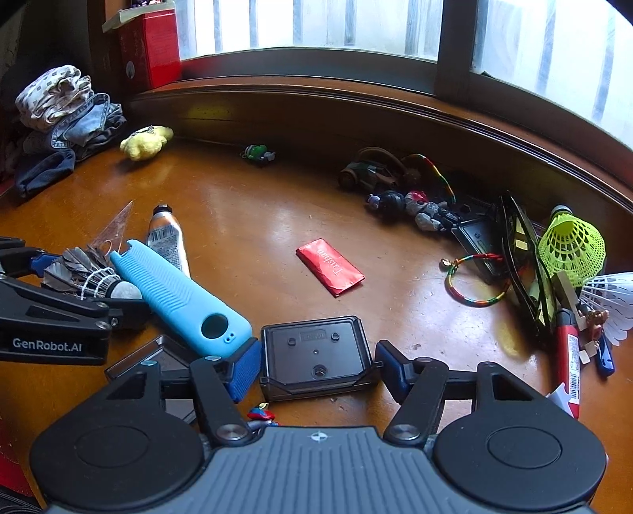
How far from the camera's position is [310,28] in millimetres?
427

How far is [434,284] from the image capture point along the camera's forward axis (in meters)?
0.208

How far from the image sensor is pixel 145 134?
1.154 ft

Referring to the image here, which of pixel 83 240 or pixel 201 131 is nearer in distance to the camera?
pixel 83 240

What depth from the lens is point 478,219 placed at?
23.8 cm

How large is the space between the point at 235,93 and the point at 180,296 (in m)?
0.307

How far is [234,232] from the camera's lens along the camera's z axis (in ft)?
0.811

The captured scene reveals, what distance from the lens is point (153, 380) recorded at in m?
0.072

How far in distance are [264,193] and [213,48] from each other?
22.92 inches

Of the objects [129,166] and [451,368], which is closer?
[451,368]

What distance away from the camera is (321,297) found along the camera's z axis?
0.651 ft

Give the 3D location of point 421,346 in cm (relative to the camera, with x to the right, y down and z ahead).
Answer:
(6.2, 4.4, 17.1)

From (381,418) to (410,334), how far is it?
5.9cm

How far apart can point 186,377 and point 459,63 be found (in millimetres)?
399

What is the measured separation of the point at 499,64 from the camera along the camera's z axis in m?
0.246

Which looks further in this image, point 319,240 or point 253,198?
point 253,198

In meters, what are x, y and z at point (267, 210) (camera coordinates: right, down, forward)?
(-0.050, -0.062, 0.272)

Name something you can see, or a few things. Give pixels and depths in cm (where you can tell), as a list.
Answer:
- black square plate [314,351]: 16.0 cm
- red packet [330,267]: 21.3 cm
- yellow-green shuttlecock [571,244]: 17.9 cm
- bracelet [474,284]
